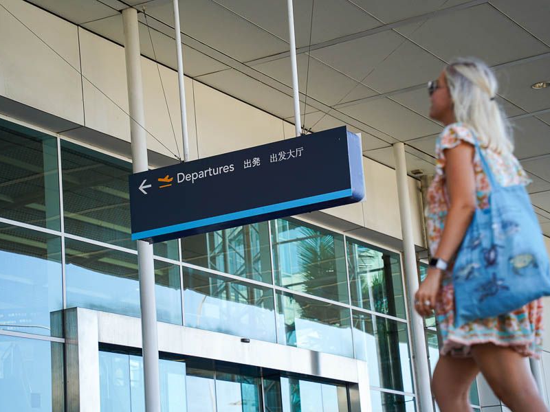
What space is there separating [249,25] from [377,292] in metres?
7.13

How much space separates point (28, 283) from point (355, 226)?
729cm

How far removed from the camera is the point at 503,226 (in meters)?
3.07

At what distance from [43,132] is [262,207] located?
3.65 metres

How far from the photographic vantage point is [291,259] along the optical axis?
581 inches

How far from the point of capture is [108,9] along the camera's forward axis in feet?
34.9

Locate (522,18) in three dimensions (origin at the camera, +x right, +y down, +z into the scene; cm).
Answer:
(312, -238, 1159)

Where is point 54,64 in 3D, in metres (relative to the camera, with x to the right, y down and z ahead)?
(-2.50, -1.60, 10.43)

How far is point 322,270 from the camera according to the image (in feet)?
51.1

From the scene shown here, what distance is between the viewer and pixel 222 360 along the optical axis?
12.3 m

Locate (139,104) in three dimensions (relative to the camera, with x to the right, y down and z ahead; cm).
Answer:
(-154, -116, 1042)

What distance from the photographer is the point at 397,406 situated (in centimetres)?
1647

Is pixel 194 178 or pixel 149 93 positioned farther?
pixel 149 93

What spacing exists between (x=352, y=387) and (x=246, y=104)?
5.03 meters

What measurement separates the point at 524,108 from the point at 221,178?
7.58m

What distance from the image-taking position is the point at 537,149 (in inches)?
646

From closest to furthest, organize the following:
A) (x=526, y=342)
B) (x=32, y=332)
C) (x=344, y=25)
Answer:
(x=526, y=342) → (x=32, y=332) → (x=344, y=25)

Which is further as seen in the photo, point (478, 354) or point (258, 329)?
point (258, 329)

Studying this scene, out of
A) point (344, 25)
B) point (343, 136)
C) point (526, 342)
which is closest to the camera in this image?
point (526, 342)

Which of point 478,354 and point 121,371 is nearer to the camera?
point 478,354

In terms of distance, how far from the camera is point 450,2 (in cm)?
1107

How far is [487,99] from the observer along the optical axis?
3363 mm

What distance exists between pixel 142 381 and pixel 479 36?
20.2 ft
